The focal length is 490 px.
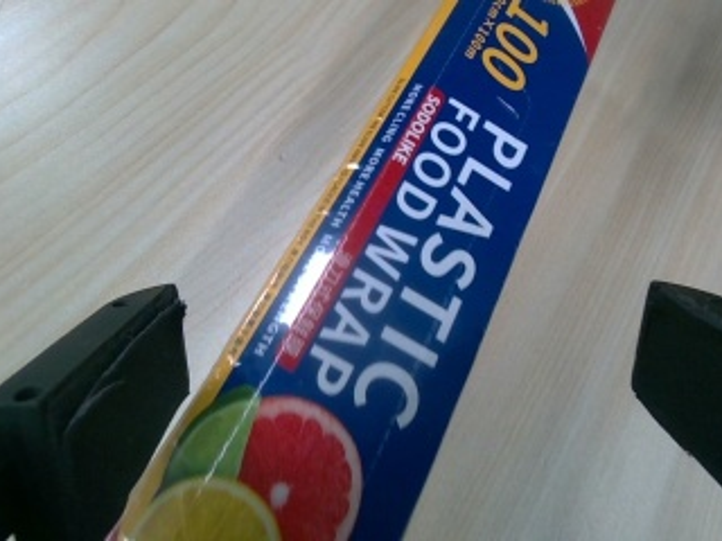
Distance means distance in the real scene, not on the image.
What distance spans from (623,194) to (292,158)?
13.6 centimetres

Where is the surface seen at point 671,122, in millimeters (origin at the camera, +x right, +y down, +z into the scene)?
(142, -67, 222)

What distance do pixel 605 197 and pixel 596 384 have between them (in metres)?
0.08

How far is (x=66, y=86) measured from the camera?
7.03 inches

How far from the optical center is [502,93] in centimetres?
13.9

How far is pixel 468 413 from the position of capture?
15.9 centimetres

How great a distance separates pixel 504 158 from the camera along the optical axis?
0.13 metres

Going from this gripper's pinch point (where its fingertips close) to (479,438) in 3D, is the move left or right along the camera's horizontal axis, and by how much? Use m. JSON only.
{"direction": "right", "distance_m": 0.028}

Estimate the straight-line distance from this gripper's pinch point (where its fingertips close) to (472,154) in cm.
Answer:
4.5

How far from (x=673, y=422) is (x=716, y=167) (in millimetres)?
183

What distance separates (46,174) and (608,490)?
0.21 metres

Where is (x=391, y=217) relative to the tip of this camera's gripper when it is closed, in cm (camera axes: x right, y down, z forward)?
(-0.3, -2.0, 0.2)

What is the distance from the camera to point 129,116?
0.585 feet

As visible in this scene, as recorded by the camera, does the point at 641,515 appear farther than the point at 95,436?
Yes

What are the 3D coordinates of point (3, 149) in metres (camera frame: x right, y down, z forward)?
(-0.122, -0.041, 0.166)

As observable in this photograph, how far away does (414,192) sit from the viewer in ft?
0.39

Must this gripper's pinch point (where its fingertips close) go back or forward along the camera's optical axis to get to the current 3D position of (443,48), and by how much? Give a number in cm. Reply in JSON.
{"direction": "forward", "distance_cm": 2.7}

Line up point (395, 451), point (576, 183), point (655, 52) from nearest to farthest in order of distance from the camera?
point (395, 451)
point (576, 183)
point (655, 52)

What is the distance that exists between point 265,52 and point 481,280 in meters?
0.14

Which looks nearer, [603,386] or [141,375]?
[141,375]

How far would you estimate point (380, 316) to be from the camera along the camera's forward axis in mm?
107

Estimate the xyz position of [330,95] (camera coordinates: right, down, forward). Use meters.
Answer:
(-0.012, -0.070, 0.197)

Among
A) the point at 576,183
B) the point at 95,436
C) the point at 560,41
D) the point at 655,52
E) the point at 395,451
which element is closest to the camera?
the point at 95,436

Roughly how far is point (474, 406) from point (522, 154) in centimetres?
8.1

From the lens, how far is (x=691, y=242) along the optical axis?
0.20 m

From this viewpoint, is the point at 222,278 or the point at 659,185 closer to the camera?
the point at 222,278

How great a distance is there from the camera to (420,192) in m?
0.12
